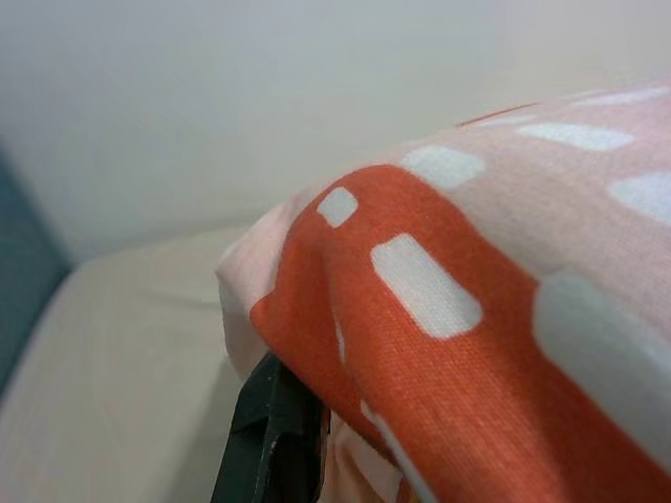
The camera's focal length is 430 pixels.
depth at the spot at pixel (497, 199) = 64 mm
measured depth of the spot at pixel (538, 136) = 72 mm
camera range to the spot at pixel (581, 129) = 72 mm
